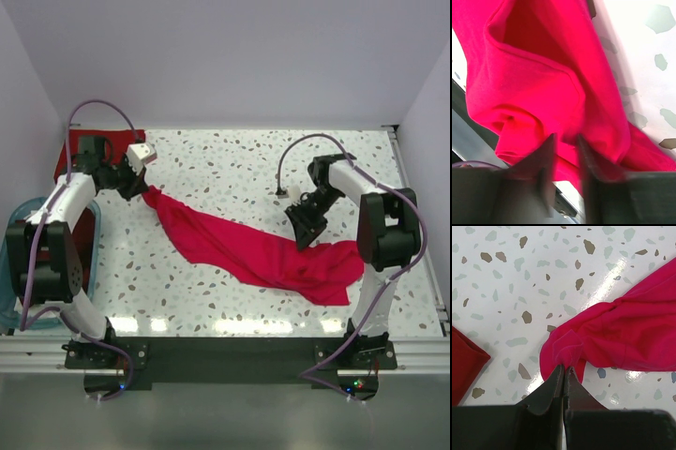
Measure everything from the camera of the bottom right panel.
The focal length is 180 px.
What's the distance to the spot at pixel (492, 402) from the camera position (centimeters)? 26.8 centimeters
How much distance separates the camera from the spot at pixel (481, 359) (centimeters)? 25.1 centimeters
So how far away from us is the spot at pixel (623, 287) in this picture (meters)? 0.263 meters
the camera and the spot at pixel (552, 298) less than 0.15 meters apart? No
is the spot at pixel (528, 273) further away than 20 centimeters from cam Yes
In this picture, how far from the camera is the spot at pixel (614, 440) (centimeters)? 2.9 centimeters
